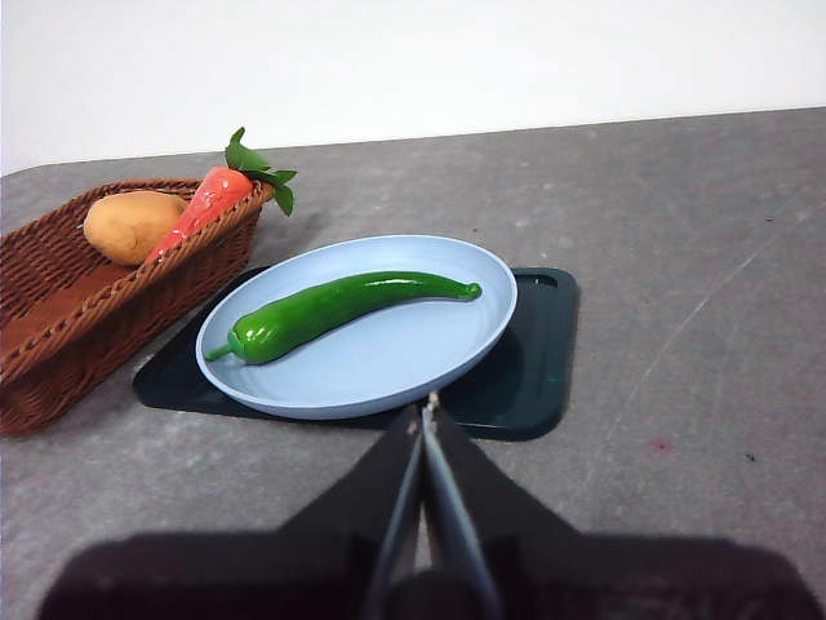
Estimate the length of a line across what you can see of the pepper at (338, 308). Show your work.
Actual size ≈ 14.5 cm
Opposite edges: (225, 343), (443, 277)
Size in the image = √((443 − 225)² + (343 − 277)²) = 228 px
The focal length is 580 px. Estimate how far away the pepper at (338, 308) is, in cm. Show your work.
Depth = focal length × actual size ÷ size in the image = 580 × 14.5 ÷ 228 = 36.9 cm
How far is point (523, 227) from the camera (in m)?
0.486
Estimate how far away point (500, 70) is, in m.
0.677
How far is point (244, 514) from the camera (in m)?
0.276
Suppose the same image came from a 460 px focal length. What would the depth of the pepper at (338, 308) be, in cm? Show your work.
Depth = focal length × actual size ÷ size in the image = 460 × 14.5 ÷ 228 = 29.3 cm
